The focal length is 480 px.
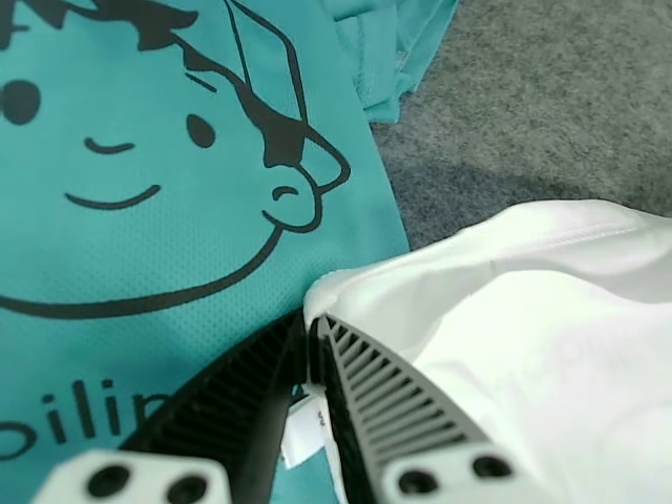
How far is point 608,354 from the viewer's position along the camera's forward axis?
0.537 ft

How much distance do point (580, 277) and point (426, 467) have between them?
0.12 meters

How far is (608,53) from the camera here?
0.22 metres

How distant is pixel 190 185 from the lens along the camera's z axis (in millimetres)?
118

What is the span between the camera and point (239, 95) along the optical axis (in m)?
0.14

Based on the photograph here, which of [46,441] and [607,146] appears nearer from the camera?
[46,441]

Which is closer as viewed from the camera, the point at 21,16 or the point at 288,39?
the point at 21,16

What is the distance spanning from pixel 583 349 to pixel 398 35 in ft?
0.44

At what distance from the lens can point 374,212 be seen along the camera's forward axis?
0.15 m

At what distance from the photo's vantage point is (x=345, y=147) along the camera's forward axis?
0.510 ft

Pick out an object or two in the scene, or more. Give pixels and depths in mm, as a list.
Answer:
- small label (302, 425): 133 mm

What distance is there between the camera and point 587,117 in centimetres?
21.1

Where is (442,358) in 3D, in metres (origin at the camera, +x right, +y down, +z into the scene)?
(0.036, 0.035, 0.152)

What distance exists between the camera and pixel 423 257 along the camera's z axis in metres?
0.15

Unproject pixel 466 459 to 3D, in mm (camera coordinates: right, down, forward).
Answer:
(22, 33, 75)

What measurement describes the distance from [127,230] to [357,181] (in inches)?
2.92

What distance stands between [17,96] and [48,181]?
0.02 meters

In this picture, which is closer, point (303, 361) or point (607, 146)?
point (303, 361)
